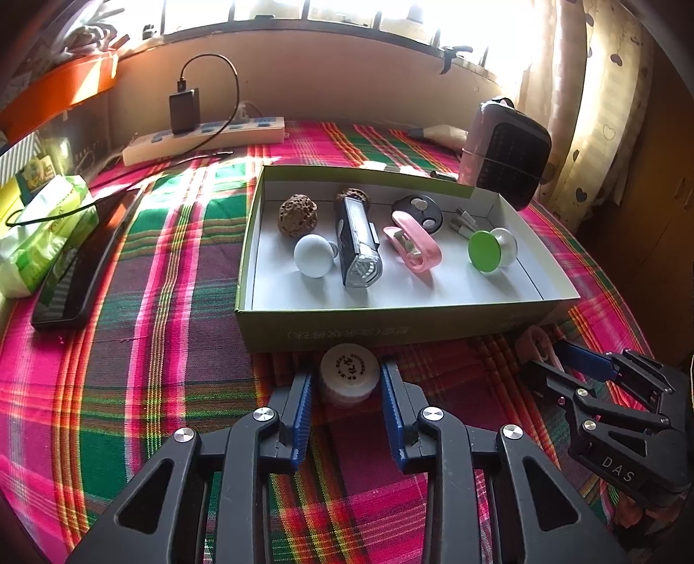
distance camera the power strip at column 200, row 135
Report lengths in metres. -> I'd estimate 0.276 metres.
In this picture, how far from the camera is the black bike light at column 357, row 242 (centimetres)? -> Around 15.3 centimetres.
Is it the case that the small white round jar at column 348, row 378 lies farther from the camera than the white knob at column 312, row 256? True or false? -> False.
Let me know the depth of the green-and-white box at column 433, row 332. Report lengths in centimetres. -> I'd estimate 13.8 centimetres.
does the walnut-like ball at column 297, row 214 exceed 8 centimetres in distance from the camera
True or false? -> True.
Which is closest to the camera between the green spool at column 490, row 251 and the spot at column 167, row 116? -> The green spool at column 490, row 251 is closer.
